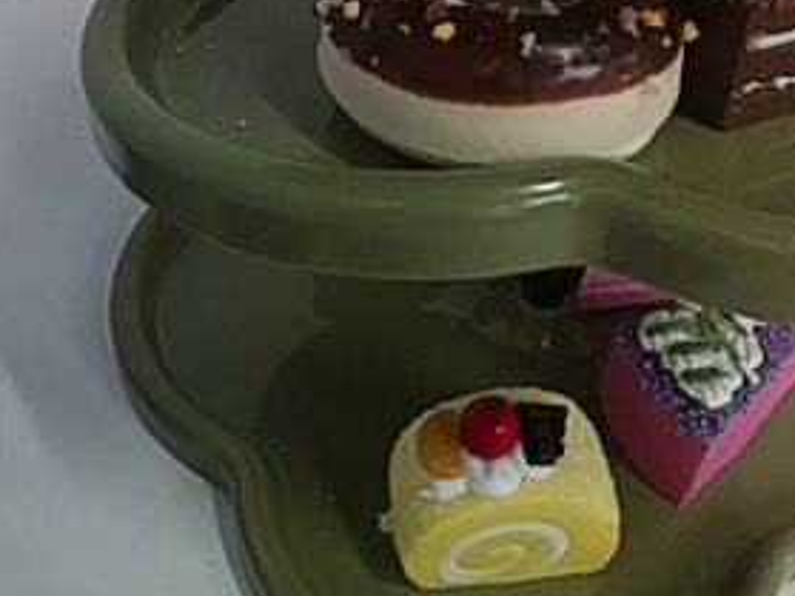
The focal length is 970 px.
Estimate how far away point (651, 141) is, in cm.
17.0
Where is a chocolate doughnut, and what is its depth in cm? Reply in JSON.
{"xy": [500, 32], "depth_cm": 14.7}
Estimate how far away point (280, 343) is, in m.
0.316
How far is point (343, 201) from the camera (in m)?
0.152
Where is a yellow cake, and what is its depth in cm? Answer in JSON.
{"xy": [500, 474], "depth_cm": 22.3}
